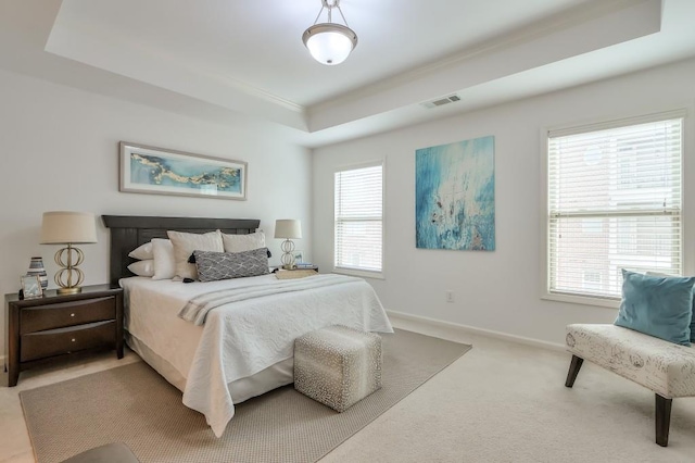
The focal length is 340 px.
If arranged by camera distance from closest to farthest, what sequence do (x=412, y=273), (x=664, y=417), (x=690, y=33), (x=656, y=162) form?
(x=664, y=417)
(x=690, y=33)
(x=656, y=162)
(x=412, y=273)

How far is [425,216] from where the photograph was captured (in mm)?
4117

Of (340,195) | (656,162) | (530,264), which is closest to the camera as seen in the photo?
(656,162)

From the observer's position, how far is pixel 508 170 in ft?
11.4

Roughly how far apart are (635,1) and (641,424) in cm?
270

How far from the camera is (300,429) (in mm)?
1925

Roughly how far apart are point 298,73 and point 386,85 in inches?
36.5

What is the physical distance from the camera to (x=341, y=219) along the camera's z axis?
16.7ft

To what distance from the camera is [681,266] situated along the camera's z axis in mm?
2615

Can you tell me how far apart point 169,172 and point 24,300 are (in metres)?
1.79

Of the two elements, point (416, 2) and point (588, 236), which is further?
point (588, 236)

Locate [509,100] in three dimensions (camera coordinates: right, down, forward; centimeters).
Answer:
(163, -131, 342)

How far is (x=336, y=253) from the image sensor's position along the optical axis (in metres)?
5.15

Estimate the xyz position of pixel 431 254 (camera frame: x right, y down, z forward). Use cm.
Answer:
(101, 28, 408)

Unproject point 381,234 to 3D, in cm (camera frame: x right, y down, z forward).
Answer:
(46, 4, 460)

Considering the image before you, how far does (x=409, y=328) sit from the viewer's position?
3881 millimetres

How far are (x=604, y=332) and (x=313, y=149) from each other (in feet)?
14.1

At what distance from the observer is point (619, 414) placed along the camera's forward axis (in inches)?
82.8

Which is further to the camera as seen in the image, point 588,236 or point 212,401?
point 588,236

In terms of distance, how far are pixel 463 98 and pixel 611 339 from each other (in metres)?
2.38

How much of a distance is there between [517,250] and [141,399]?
342cm

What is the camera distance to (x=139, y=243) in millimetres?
3498
